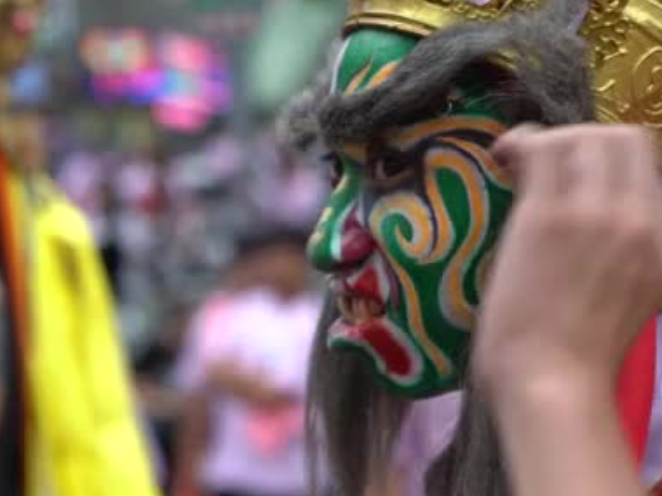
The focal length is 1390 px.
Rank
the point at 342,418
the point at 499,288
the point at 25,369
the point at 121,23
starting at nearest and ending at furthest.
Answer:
the point at 499,288 → the point at 342,418 → the point at 25,369 → the point at 121,23

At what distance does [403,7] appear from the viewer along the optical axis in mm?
1371

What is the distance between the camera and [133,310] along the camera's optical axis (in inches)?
470

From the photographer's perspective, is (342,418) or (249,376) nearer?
(342,418)

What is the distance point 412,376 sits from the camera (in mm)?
1388

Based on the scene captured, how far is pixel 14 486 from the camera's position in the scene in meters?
2.66

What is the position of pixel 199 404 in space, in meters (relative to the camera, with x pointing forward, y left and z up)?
(4.82, 0.46, -0.55)

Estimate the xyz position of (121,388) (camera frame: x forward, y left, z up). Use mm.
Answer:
(2931, 446, -300)

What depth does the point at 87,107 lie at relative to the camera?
106 ft

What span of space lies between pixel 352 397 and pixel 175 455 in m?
3.64

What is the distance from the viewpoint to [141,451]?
294cm

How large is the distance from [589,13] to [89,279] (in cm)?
183

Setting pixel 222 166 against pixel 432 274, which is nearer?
pixel 432 274

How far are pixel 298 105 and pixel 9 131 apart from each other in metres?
1.51

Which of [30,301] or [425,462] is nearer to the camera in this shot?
[425,462]

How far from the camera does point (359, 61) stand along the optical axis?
54.6 inches

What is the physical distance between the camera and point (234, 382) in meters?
4.50

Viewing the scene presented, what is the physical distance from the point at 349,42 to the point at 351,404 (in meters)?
0.44

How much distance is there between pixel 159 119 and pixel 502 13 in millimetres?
32880

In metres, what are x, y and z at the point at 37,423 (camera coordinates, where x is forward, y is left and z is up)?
(2.69, 0.57, -0.34)

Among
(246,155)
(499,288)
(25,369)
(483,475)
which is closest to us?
(499,288)

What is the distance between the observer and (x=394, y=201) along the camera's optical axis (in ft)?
4.46

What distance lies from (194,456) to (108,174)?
9352mm
